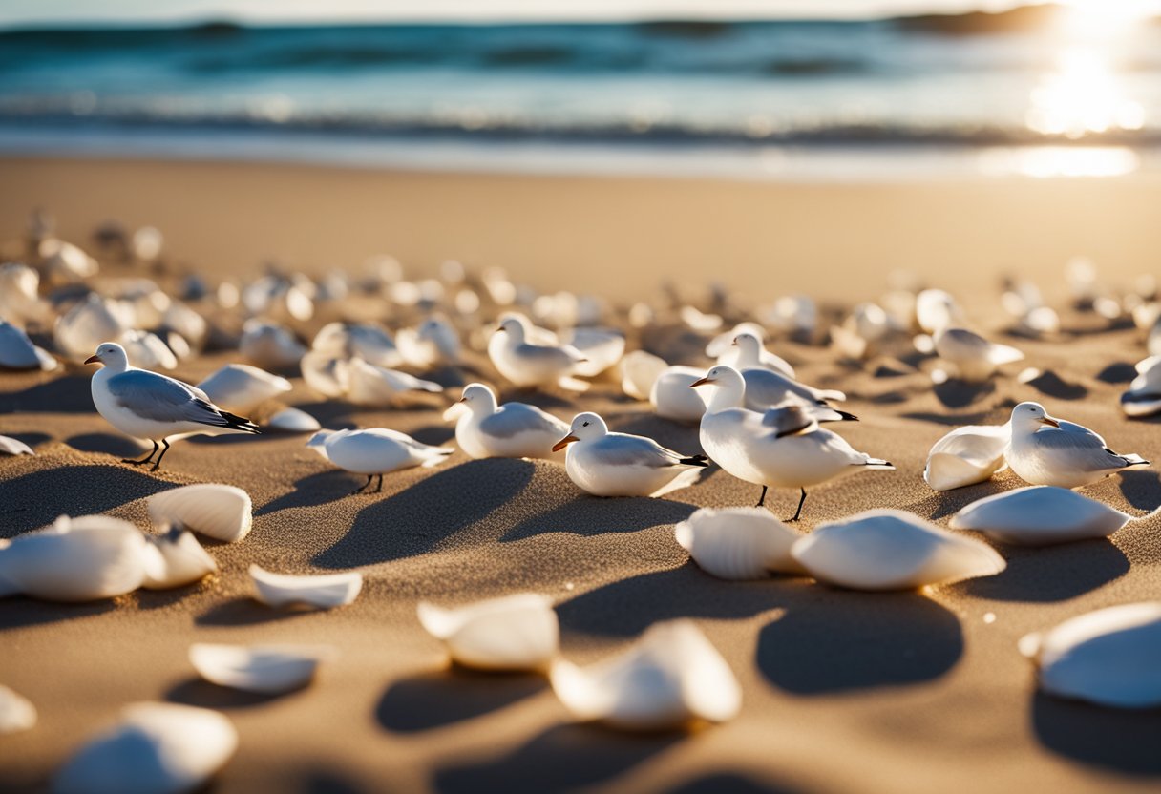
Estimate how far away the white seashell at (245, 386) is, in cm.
417.6
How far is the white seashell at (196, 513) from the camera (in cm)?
289.8
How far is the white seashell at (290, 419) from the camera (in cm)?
417.6
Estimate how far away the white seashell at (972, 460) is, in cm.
329.7
